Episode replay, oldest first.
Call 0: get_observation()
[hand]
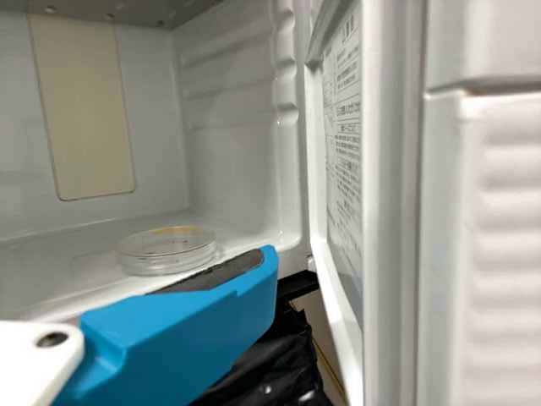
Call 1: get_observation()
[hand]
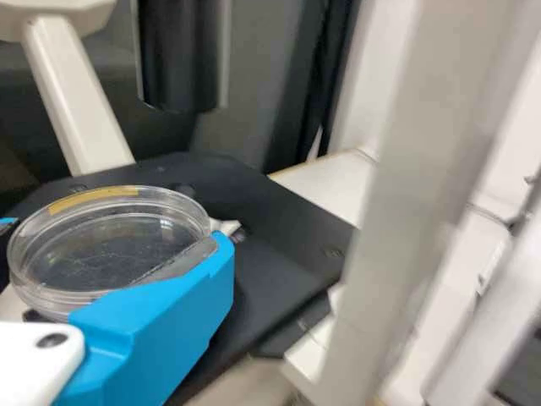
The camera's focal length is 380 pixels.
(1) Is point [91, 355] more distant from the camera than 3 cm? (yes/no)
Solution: yes
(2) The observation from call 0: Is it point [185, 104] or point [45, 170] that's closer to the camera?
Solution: point [45, 170]
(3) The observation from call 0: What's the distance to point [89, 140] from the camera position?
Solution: approximately 49.7 cm
